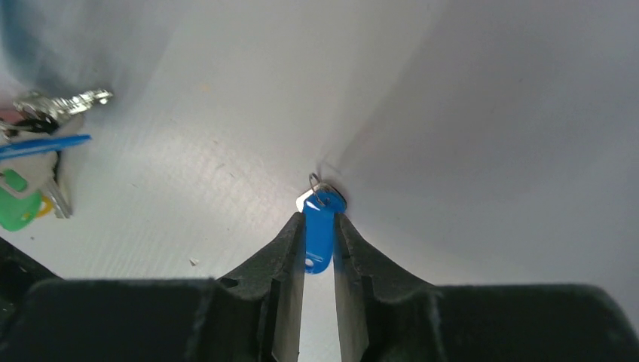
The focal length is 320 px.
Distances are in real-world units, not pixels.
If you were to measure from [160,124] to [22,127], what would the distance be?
72mm

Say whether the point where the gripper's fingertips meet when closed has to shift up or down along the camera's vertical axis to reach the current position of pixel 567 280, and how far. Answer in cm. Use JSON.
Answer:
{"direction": "down", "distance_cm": 3.2}

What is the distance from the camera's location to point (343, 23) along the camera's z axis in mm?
147

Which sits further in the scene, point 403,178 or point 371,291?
point 403,178

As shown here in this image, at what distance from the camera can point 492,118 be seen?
0.484 ft

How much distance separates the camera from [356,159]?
162mm

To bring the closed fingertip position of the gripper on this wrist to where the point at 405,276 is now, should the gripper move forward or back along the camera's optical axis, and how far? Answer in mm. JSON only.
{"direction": "back", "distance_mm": 70}

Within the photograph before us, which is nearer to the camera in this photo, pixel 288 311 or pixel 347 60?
pixel 288 311

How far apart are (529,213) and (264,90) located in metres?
0.142

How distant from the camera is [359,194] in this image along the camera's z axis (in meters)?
0.166

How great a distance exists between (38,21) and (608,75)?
0.276m

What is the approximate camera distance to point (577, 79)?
0.138m

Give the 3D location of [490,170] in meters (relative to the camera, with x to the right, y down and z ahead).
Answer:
(0.080, -0.005, 0.153)

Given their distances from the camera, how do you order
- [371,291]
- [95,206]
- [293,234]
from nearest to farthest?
[371,291] < [293,234] < [95,206]

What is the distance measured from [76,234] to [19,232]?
0.137 ft

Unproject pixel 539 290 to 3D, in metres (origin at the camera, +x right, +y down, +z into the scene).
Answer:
(0.022, 0.011, 0.033)

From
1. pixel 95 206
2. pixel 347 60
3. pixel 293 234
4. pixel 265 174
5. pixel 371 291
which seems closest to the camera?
pixel 371 291

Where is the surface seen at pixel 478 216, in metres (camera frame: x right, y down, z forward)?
(0.077, 0.018, 0.159)

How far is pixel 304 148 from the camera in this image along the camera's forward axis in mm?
165

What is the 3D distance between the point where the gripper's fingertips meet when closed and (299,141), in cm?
4.1

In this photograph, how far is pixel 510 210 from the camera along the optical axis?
0.156 meters

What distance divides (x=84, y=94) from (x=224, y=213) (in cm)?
9.7

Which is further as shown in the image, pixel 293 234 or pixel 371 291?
pixel 293 234

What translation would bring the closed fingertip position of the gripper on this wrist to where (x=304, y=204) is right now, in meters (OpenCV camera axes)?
(-0.008, -0.005, 0.021)

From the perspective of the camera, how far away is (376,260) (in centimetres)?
9.1

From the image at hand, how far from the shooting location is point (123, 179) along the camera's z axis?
185mm

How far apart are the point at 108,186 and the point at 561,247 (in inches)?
9.68
